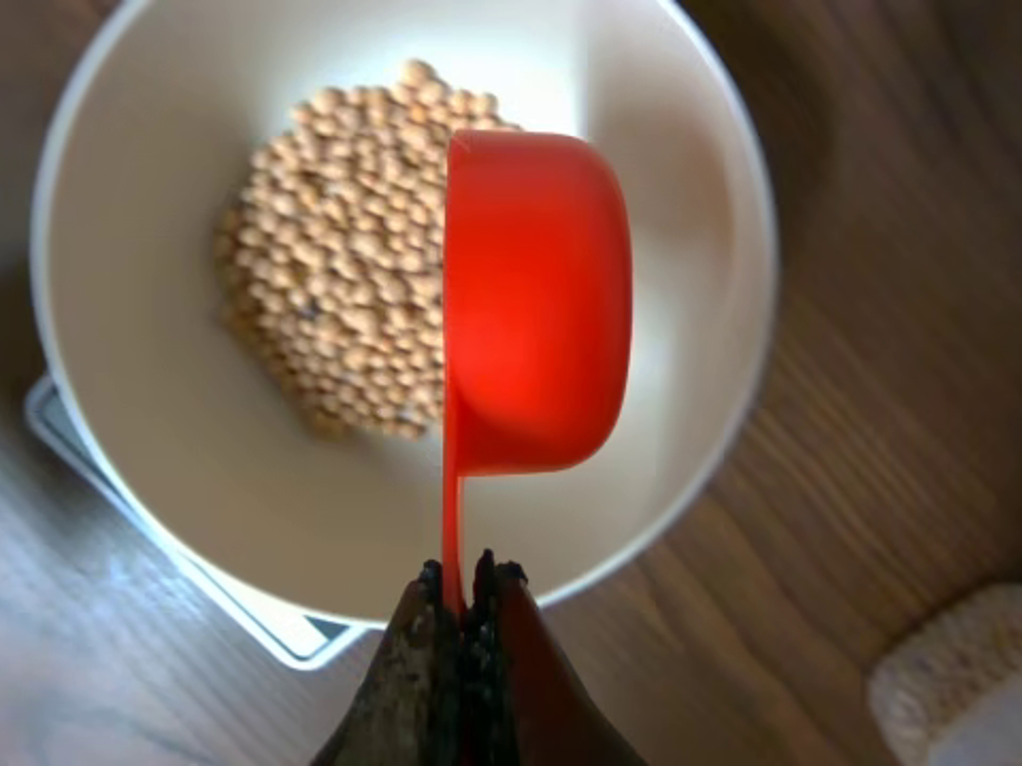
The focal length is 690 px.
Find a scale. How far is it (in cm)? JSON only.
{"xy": [303, 639], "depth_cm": 26.9}
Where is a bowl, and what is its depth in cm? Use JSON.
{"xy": [303, 511], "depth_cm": 19.8}
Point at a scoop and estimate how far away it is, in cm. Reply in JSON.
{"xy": [539, 241], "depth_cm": 9.4}
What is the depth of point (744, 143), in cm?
14.6
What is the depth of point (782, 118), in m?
0.242
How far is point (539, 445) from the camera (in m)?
0.097
